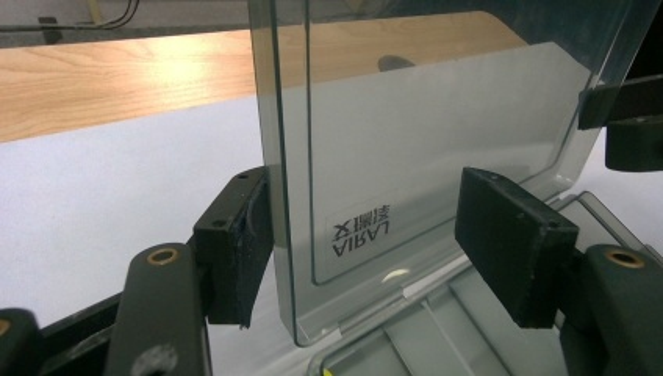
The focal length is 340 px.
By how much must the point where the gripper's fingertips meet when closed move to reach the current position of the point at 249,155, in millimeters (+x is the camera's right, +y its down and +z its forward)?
(-59, -21, 91)

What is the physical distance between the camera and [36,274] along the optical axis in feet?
0.457

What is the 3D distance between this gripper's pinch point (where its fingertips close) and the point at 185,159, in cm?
12.2

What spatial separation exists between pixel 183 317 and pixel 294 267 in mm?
51

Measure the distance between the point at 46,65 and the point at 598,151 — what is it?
17.69 inches

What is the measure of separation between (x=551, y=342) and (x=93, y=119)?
0.984 feet

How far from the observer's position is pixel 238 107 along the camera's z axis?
222 mm

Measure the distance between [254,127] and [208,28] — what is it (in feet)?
4.415

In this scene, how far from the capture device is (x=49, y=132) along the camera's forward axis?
19.8 cm

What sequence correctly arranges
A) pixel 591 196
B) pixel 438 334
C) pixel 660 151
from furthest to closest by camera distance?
pixel 591 196 → pixel 438 334 → pixel 660 151

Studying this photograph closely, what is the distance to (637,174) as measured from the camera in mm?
307

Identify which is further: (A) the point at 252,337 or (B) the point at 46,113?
(B) the point at 46,113

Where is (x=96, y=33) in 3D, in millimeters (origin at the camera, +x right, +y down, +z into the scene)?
(-854, -560, 1220)

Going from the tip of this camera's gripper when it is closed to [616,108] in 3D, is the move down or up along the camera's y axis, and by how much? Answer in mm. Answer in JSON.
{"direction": "up", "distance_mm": 47}

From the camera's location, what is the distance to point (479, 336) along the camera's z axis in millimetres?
177

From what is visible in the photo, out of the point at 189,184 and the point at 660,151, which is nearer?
the point at 660,151

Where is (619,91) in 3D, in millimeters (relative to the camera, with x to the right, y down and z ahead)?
(160, -54, 187)

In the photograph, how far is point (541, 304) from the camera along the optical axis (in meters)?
0.074

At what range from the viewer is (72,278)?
142mm

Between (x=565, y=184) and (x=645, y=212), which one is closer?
(x=565, y=184)

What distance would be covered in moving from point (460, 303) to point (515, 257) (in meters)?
0.120

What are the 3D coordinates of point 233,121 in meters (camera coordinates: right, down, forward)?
(-0.062, -0.042, 0.214)

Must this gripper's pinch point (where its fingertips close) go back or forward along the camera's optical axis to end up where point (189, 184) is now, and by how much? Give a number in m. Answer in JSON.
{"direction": "forward", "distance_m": 0.070}

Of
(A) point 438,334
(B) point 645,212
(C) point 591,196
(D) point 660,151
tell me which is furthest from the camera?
(B) point 645,212

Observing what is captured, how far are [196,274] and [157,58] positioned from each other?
0.812 feet

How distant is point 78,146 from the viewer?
0.578 feet

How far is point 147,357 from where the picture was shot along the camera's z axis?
0.047m
